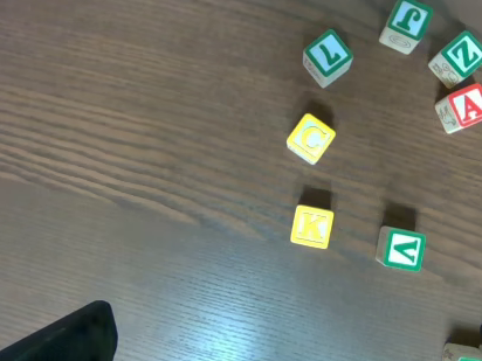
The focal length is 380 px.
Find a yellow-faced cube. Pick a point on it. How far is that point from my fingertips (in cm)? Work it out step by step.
Where the fingertips would meet: at (291, 324), depth: about 9.5 cm
Yellow-faced cube: at (311, 137), depth: about 30.4 cm
Ahead = object depth - fingertip depth = 30.4 - 9.5 = 20.9 cm
Right of the fingertips: about 1.4 cm
Down from the fingertips: about -7.6 cm
Total distance = sqrt(ahead^2 + right^2 + down^2) = sqrt(20.9^2 + 1.4^2 + (-7.6)^2) = 22.3 cm
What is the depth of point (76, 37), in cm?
33.7
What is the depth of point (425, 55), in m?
0.337
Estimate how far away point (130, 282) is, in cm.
33.1
